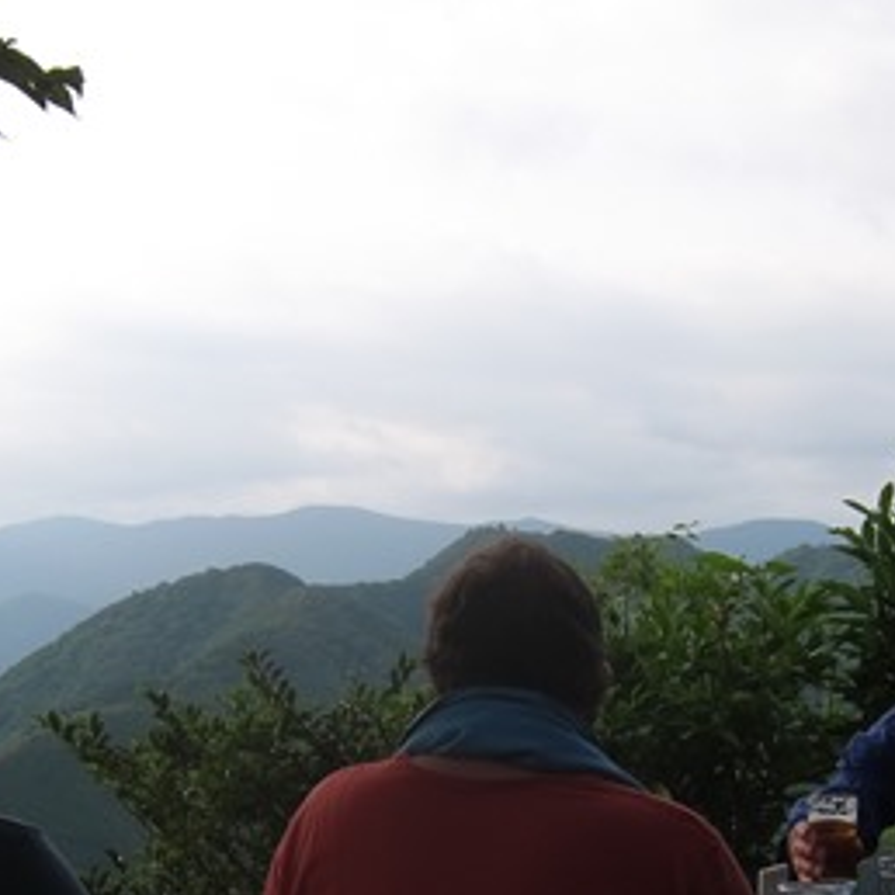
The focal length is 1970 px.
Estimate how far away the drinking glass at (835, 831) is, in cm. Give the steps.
Opposite edges: (831, 787), (839, 876)
True size ≈ 15.8 cm
Size in the image = √((839 − 831)² + (876 − 787)²) = 89 px
Distance from the camera = focal length × true size ÷ size in the image = 1970 × 15.8 ÷ 89 = 349.7 cm
